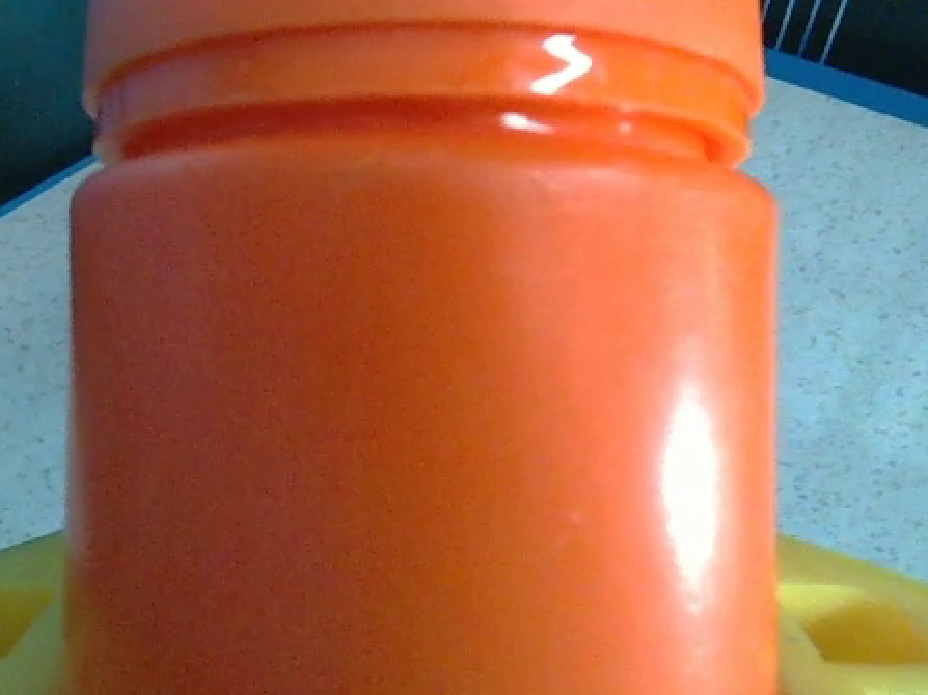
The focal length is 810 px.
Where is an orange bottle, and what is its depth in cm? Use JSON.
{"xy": [422, 476], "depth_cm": 4.6}
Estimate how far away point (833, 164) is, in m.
0.54
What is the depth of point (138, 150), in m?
0.06
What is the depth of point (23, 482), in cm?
38.5
